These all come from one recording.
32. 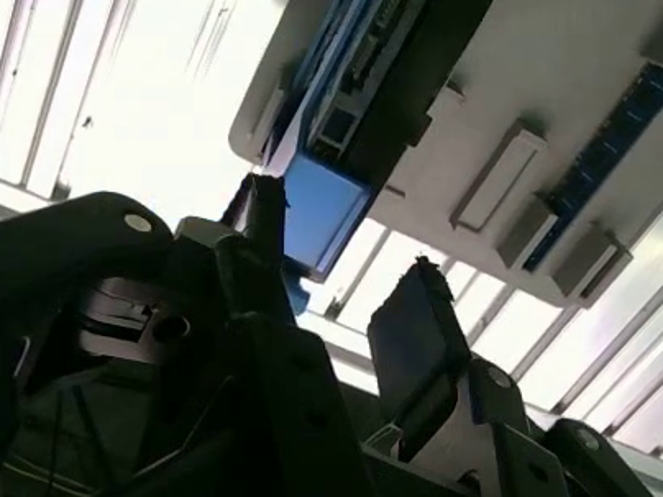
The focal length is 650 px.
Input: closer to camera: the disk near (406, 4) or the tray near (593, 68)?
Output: disk
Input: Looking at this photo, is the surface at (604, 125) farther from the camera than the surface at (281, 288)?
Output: Yes.
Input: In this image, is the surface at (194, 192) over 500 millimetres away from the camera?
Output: No.
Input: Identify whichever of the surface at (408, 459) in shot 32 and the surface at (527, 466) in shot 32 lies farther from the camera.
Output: surface at (408, 459) in shot 32
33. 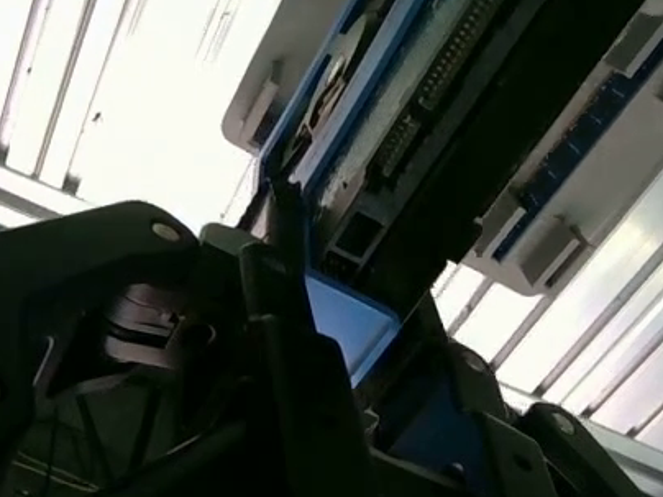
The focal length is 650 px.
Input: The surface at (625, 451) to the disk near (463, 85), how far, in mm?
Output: 428
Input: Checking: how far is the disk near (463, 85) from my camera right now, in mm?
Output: 111
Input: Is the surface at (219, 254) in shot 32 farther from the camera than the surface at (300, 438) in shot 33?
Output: Yes.
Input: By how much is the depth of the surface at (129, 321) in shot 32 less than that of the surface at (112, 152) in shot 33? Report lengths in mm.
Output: 246
